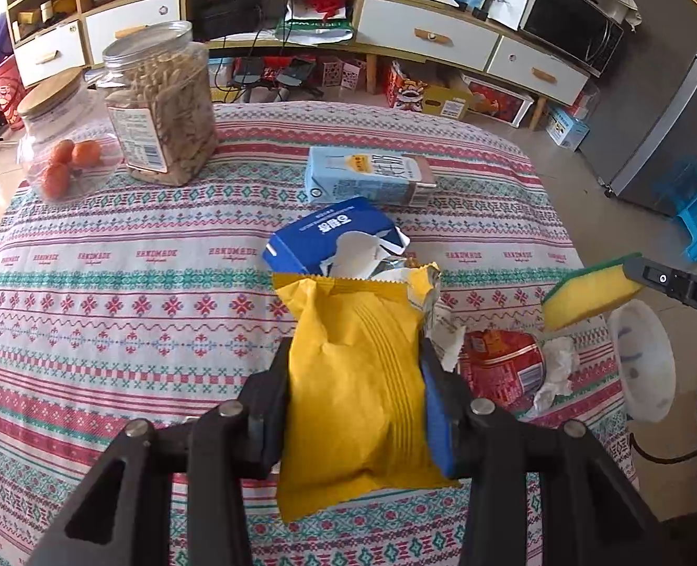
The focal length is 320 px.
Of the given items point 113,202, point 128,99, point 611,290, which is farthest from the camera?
point 113,202

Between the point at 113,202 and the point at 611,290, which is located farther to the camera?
the point at 113,202

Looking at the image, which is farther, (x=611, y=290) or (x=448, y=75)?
(x=448, y=75)

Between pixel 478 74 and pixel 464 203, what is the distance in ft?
3.27

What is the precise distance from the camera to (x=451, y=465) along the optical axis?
0.219 feet

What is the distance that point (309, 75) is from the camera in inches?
33.11

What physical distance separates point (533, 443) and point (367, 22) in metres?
1.07

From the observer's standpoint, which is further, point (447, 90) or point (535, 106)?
point (535, 106)

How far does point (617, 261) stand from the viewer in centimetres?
17.2

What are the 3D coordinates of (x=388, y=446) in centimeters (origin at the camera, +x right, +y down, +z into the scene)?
(1.1, 4.8, 8.5)

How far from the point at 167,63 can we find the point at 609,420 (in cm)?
54.5

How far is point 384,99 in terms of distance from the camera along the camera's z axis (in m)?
1.01

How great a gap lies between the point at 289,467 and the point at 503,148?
1.629 ft

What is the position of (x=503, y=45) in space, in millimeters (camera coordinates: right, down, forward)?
(534, -815, 790)

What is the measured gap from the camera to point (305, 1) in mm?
740

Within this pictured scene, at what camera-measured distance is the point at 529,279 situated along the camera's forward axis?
30.0 centimetres

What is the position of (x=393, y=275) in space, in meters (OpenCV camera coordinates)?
(0.031, -0.005, 0.223)

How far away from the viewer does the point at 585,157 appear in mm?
1189

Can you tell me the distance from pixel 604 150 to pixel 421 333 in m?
1.56

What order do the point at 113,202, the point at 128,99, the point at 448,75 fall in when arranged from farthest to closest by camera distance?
1. the point at 448,75
2. the point at 113,202
3. the point at 128,99

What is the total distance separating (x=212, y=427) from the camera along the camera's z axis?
70 millimetres

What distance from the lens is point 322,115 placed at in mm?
373

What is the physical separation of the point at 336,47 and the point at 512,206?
834 mm
